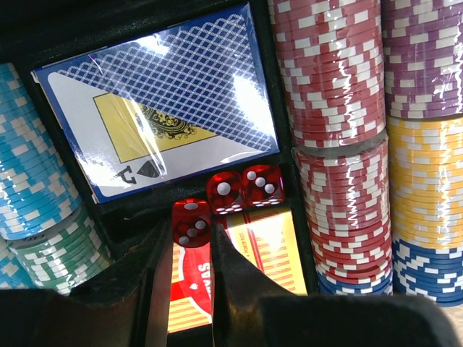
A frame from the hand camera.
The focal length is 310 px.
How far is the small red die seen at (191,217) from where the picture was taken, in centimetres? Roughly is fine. 14 cm from the camera.
